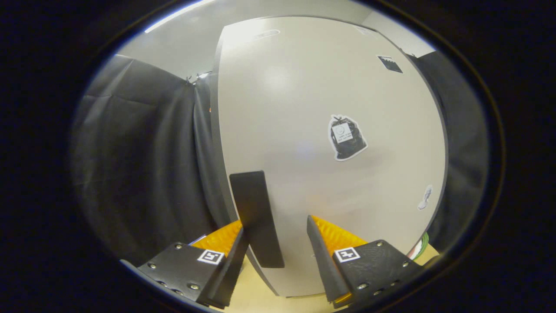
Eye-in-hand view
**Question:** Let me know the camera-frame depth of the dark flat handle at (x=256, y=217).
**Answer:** approximately 117 mm

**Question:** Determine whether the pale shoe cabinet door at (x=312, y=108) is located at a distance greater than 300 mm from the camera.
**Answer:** nope

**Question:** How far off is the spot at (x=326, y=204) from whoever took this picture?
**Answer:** approximately 147 mm

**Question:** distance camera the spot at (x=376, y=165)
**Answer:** approximately 147 mm

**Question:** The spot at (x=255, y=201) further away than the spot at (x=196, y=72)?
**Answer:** nope

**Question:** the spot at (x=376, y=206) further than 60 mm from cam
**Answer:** yep

